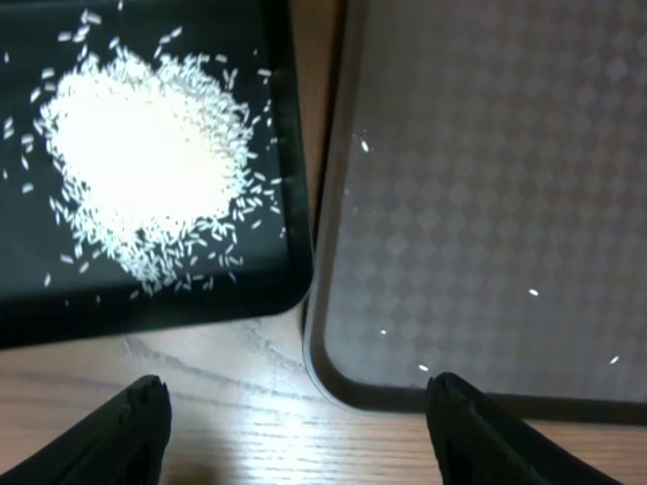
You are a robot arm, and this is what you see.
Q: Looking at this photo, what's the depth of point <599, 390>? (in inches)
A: 12.5 in
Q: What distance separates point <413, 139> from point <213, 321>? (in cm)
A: 15.7 cm
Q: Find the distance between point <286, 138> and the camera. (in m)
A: 0.243 m
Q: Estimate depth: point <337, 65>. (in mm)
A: 255 mm
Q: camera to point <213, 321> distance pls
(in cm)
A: 22.9 cm
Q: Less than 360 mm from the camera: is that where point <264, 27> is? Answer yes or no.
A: yes
